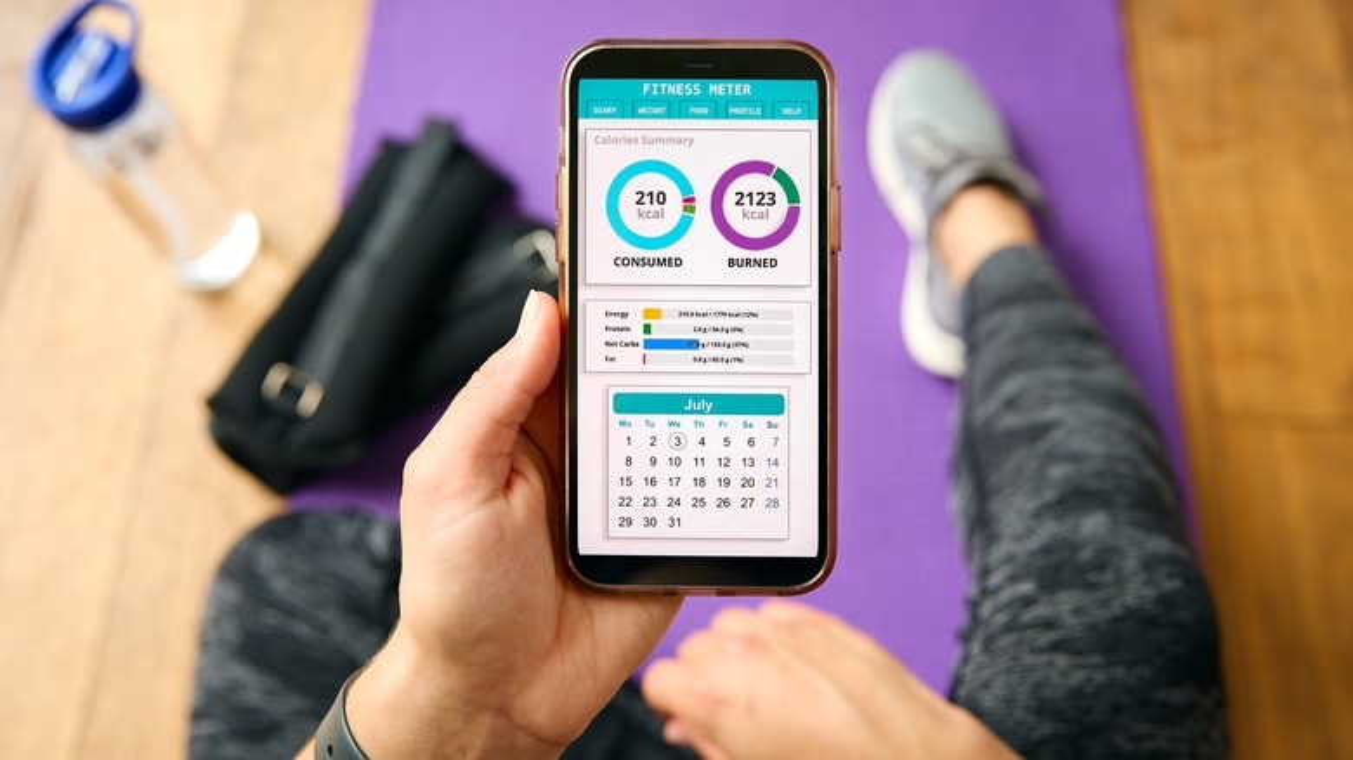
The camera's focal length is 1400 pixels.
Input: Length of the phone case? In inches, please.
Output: 7.2
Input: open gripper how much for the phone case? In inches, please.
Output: 3.5
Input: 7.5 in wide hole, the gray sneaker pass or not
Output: Yes
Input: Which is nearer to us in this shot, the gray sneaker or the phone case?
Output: phone case
